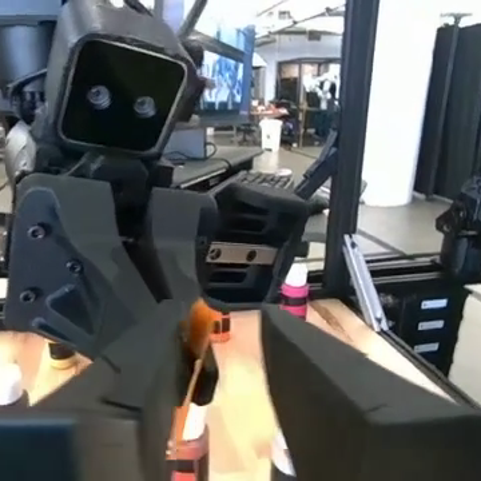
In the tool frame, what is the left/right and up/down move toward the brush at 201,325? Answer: Left 0.4 cm, then down 0.7 cm
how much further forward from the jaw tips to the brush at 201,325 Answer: 0.9 cm
